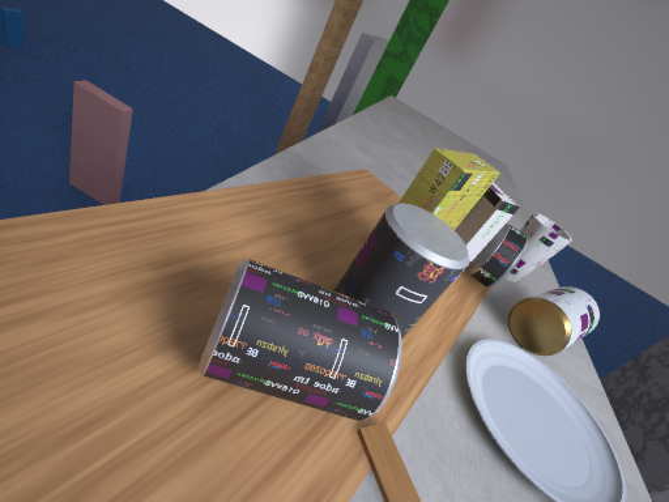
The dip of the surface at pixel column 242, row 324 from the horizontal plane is 45 degrees.
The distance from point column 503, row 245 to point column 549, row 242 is 10.3 cm.
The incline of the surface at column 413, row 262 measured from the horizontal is 90 degrees.
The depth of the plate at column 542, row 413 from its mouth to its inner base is 1.0 cm.
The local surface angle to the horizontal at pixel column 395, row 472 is 0 degrees.
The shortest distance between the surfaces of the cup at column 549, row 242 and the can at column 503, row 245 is 2.4 cm.
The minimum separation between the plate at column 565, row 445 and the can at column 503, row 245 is 9.2 cm.
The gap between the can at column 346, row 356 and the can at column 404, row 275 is 0.7 cm.
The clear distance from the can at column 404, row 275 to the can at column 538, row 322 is 16.7 cm.
